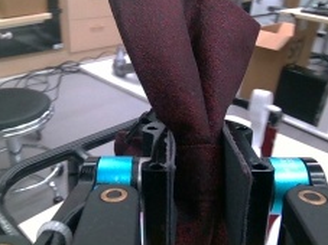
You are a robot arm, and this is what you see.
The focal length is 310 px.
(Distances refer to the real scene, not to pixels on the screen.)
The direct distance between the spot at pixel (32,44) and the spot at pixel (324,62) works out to 2.76 metres.
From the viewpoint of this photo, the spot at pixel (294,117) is 2.10 metres away.
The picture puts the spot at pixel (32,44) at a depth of 2.52 metres.
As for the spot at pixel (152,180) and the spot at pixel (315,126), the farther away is the spot at pixel (315,126).
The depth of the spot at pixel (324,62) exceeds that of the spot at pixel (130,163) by 3.11 metres.
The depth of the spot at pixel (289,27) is 2.28 metres.
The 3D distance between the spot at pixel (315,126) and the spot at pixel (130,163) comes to 2.16 metres.
